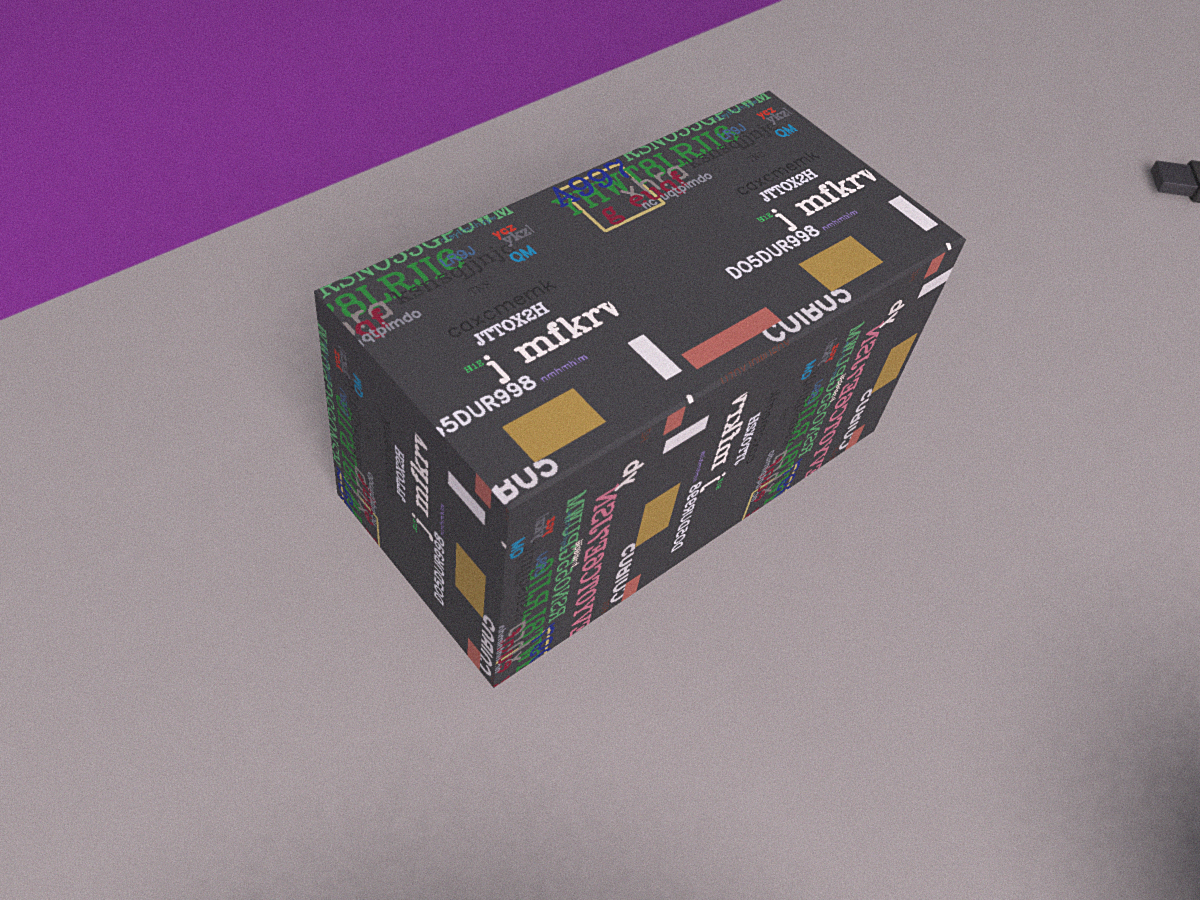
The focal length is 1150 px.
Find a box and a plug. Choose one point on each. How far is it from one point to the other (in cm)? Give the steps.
Box: at (620, 368), depth ~ 22.3 cm
Plug: at (1178, 178), depth ~ 39.2 cm
Difference in the image plane ~ 20.8 cm
Depth difference = 39.2 - 22.3 = 16.9 cm
Distance = sqrt(difference in the image plane**2 + depth difference**2) = sqrt(20.8**2 + 16.9**2) = 26.8 cm
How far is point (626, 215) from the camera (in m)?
0.250
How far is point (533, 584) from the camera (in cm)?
23.0
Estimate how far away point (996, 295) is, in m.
0.354
